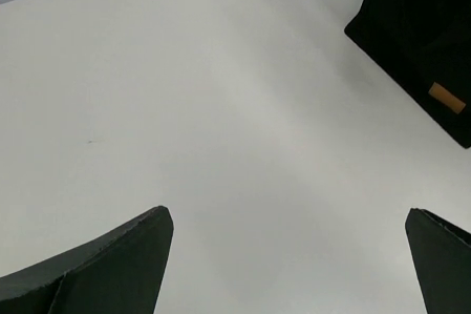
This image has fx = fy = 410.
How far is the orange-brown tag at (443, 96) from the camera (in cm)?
53.9
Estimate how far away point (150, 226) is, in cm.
12.7
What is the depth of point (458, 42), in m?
0.46
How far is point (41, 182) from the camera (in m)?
0.45
